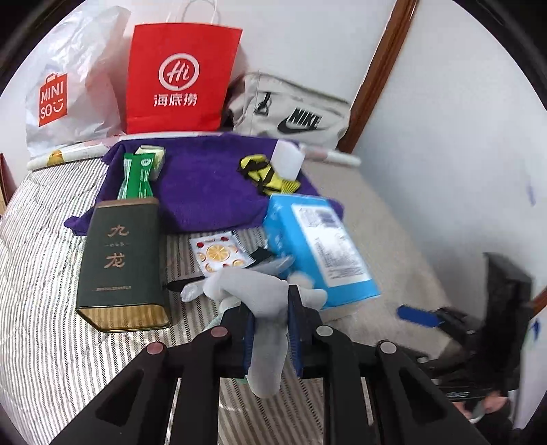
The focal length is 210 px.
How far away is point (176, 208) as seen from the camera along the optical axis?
0.22 metres

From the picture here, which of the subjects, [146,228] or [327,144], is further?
[327,144]

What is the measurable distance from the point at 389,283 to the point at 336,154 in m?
0.38

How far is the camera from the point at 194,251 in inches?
9.39

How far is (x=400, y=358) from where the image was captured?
0.06 meters

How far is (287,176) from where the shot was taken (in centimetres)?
33.4

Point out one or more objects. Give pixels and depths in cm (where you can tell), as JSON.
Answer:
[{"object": "white plastic bag", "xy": [71, 89]}, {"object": "green sachet", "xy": [135, 178], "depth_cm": 24.4}, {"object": "dark green tin", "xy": [119, 259], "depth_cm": 13.7}, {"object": "small fruit-printed packet", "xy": [220, 253], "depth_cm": 24.6}, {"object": "white block", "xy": [289, 159], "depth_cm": 32.5}, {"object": "pale grey-white glove", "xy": [263, 308], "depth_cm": 10.3}]

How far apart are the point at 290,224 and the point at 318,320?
15.3 cm

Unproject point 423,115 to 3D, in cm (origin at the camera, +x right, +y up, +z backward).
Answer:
(46.3, 37.0, -42.6)

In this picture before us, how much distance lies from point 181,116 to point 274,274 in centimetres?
40.7

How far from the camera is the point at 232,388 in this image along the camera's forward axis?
0.15m

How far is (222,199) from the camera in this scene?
1.007 ft

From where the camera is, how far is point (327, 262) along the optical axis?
0.21 metres

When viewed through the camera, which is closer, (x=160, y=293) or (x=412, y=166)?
(x=160, y=293)

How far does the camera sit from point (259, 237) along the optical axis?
0.942 feet

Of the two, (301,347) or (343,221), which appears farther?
(343,221)

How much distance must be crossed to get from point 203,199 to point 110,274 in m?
0.19

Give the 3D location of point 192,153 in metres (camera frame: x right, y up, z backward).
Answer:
(-0.147, 0.159, -0.357)
